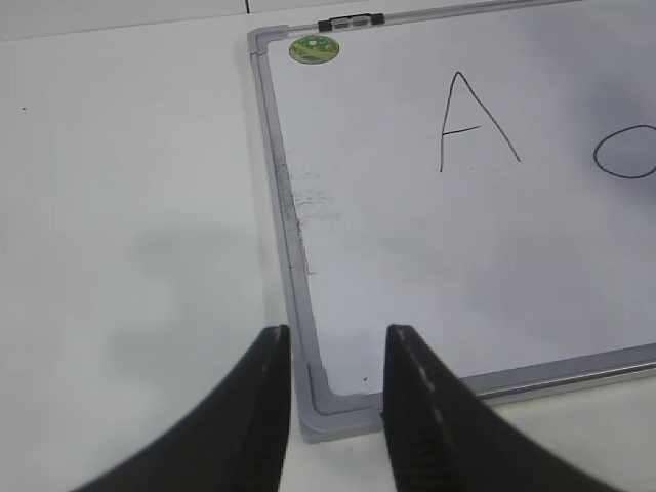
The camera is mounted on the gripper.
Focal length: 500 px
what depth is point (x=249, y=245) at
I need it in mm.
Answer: 387 mm.
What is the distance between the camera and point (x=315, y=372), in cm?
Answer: 31.8 cm.
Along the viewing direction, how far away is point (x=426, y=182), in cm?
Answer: 41.8 cm.
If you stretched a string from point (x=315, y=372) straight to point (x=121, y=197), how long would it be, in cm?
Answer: 22.9 cm.
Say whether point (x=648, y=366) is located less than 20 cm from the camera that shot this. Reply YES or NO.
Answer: NO.
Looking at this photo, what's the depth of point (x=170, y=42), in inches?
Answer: 22.4 in.
